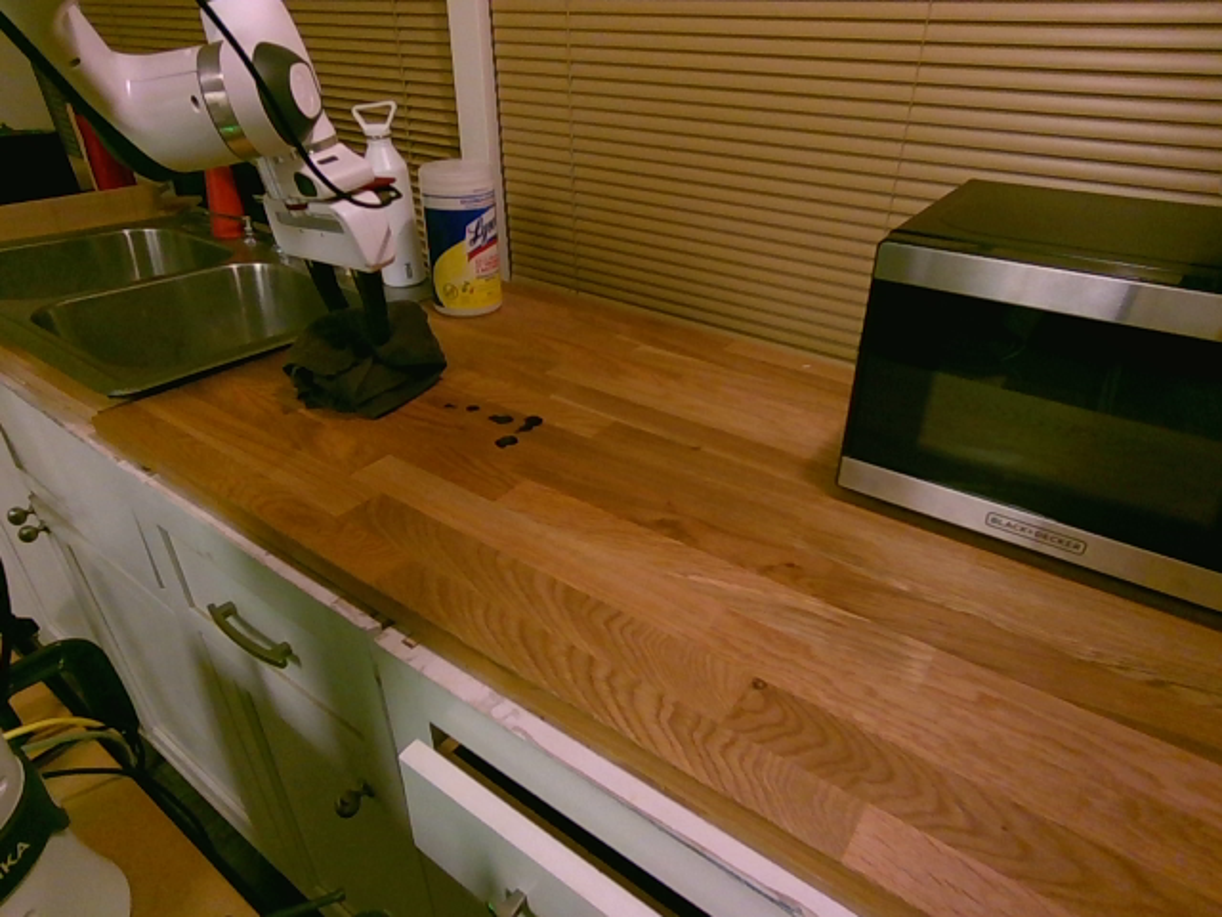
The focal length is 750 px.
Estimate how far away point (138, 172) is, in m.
0.667
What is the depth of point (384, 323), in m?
0.853
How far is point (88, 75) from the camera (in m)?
0.578
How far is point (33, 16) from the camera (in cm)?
50.5
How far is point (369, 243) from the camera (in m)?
0.762
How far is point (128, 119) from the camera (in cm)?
62.8
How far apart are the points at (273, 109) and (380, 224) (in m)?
0.147
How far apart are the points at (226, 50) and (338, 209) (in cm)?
15.5
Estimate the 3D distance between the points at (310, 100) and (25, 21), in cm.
21.6
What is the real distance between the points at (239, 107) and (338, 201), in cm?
12.4
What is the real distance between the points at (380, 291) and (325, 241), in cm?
7.4
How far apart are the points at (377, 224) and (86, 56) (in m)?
0.260
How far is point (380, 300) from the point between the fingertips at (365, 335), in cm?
7.6
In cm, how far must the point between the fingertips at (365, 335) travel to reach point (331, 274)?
8.0
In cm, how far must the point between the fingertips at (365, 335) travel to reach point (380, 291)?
8.5
